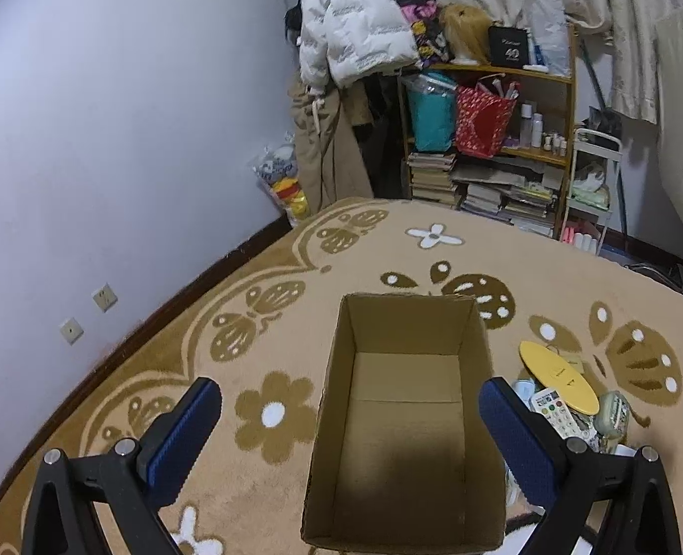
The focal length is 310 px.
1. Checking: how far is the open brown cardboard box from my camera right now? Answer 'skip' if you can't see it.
29 cm.
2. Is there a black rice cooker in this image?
No.
